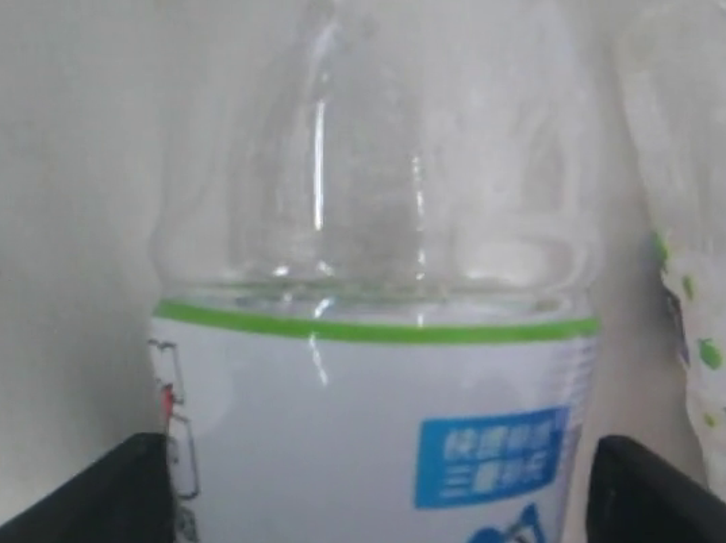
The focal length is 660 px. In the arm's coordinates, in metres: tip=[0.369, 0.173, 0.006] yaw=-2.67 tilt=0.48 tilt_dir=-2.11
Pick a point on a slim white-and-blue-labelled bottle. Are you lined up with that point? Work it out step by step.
Slim white-and-blue-labelled bottle: pixel (404, 424)
Where the gripper would land: (389, 486)
Gap right in the image ≈ -0.013 m, ignoring height (the point only appears right of the landing spot because of the viewpoint)
Gap up in the image ≈ 0.022 m
Image right, in the arm's axes = (cos(yaw), sin(yaw)) = (cos(-2.67), sin(-2.67)) = (-0.891, -0.454)
Image up, in the arm's axes = (-sin(yaw), cos(yaw)) = (0.454, -0.891)
Move = gap right * image right + gap up * image up = -0.013 * (-0.891, -0.454) + 0.022 * (0.454, -0.891) = (0.022, -0.014) m
New position = tip + move = (0.369, 0.173) + (0.022, -0.014) = (0.391, 0.159) m
Length of the move = sqrt(0.022^2 + (-0.014)^2) = 0.026 m
Lined up (within 0.02 m)? 0.026 >= 0.02, so no
